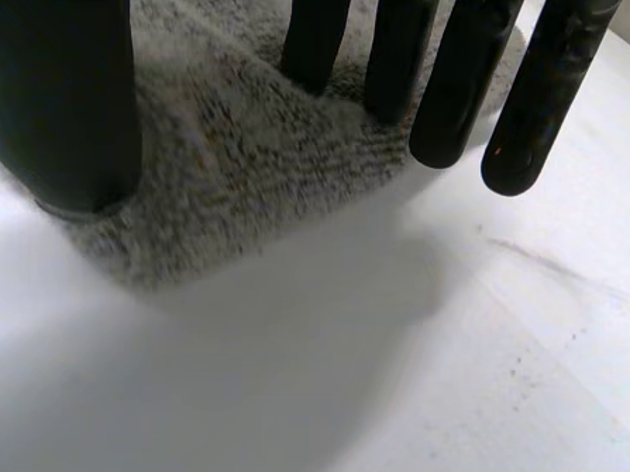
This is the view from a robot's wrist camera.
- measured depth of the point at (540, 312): 189 mm.
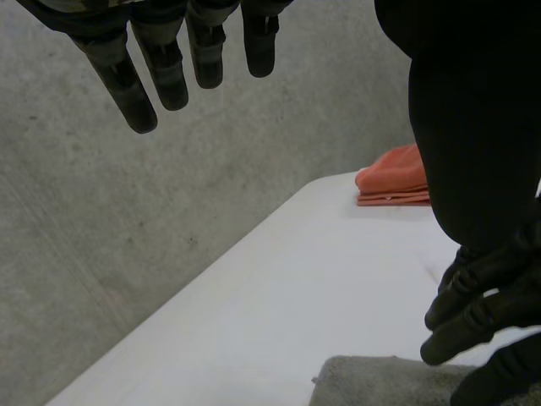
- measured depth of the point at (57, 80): 599 mm.
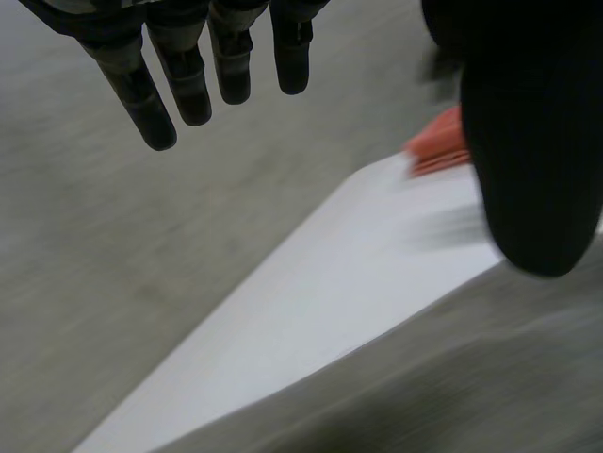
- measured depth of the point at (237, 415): 364 mm.
